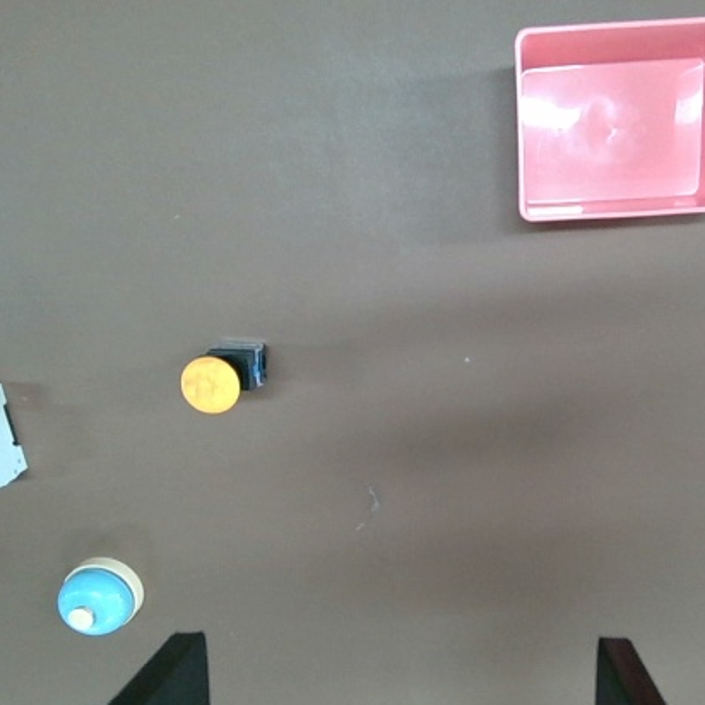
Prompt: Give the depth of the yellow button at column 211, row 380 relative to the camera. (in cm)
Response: 44.1 cm

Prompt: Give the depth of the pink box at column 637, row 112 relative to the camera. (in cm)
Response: 45.9 cm

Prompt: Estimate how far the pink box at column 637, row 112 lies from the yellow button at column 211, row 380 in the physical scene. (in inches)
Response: 13.6 in

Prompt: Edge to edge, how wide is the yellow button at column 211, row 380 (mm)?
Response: 38 mm

